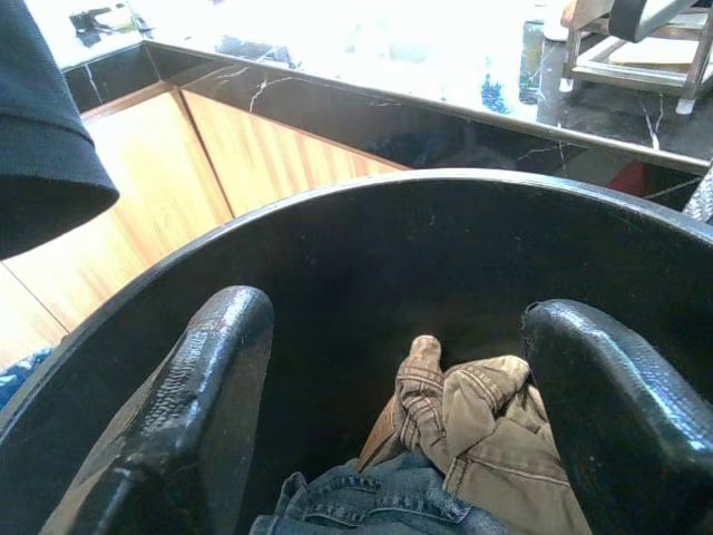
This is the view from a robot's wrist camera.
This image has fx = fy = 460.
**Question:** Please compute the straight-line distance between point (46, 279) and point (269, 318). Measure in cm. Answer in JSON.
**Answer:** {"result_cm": 112.3}

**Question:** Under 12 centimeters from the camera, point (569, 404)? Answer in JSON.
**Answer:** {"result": true}

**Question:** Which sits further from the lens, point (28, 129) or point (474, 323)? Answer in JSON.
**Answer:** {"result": "point (474, 323)"}

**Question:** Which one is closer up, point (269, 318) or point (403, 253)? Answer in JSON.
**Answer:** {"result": "point (269, 318)"}

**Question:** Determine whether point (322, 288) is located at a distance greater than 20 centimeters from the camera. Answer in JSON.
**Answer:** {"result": true}

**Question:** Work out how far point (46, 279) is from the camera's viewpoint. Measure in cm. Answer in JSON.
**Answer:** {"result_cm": 100.0}

